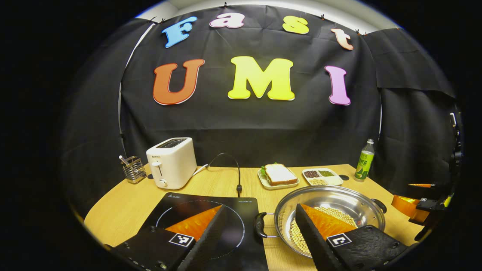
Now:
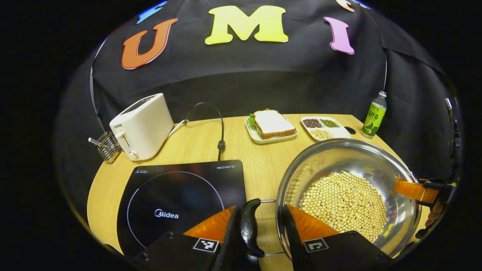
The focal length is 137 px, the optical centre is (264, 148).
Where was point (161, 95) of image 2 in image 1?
[190, 139]
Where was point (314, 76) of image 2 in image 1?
[315, 132]
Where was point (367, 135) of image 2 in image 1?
[359, 179]
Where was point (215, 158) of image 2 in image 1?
[235, 196]
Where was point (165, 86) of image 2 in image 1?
[192, 131]
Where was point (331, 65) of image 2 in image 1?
[330, 119]
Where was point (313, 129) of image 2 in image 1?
[311, 179]
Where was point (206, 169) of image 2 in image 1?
[228, 203]
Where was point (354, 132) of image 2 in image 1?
[348, 178]
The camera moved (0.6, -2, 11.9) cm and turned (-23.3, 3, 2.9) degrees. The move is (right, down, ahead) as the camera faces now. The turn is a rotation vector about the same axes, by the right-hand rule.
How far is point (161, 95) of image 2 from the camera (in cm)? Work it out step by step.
Same point in image 1: (190, 139)
Lens distortion: too large to triangulate
Depth ~ 34.4 cm
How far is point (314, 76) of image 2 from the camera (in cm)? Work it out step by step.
Same point in image 1: (315, 132)
Lens distortion: too large to triangulate
Depth ~ 53.1 cm
